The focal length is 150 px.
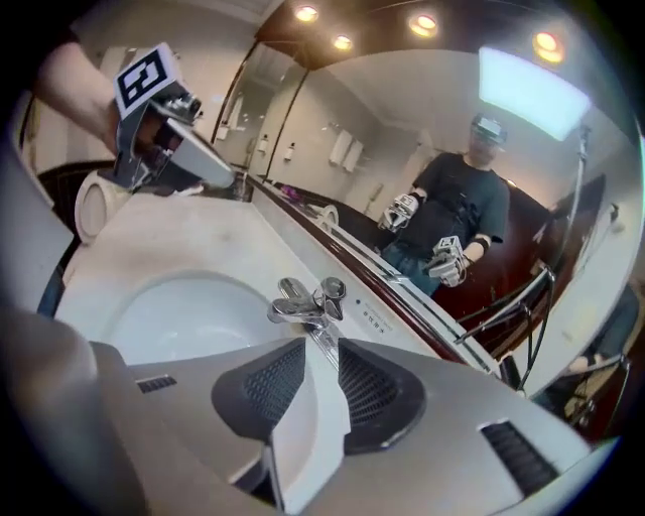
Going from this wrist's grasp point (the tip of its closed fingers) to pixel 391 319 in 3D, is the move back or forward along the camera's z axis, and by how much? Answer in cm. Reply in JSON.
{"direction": "forward", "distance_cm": 17.7}

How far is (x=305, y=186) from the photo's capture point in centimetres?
158.5

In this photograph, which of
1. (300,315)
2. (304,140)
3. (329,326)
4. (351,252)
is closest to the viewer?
(300,315)

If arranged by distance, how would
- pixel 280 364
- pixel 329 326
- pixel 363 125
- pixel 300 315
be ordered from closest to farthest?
pixel 280 364 < pixel 300 315 < pixel 329 326 < pixel 363 125

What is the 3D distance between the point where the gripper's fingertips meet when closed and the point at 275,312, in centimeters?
9.5

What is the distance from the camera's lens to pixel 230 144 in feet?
3.127

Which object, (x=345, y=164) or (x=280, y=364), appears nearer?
(x=280, y=364)

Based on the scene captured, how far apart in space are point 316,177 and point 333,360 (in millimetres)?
1723

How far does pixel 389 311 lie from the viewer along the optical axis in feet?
0.939

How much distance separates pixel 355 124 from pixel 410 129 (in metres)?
0.675

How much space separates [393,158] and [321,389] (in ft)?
6.953

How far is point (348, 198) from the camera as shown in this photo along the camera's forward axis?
1.992 meters

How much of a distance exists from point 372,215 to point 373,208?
3.51 inches

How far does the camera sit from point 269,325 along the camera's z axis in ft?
0.896

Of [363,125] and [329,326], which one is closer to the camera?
[329,326]

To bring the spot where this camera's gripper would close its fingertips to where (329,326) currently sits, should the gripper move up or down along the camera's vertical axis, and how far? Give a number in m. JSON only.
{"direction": "down", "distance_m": 0.087}

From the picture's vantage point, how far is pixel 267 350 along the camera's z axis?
0.274 feet

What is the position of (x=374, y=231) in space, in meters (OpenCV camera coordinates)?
(0.661, -0.371, 1.918)

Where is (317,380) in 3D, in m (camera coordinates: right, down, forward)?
(-0.009, 0.196, 0.209)

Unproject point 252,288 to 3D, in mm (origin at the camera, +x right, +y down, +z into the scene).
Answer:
(-159, 65, 318)

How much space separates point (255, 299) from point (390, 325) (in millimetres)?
290

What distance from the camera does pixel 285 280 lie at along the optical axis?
1.241 ft

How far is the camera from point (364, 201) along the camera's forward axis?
185.2cm

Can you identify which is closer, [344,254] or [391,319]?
[391,319]

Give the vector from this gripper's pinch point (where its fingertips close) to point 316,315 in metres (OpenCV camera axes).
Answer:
(-0.005, 0.042, 0.142)

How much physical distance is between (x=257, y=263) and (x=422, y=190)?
2.861 ft

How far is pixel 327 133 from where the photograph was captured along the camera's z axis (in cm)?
129.8
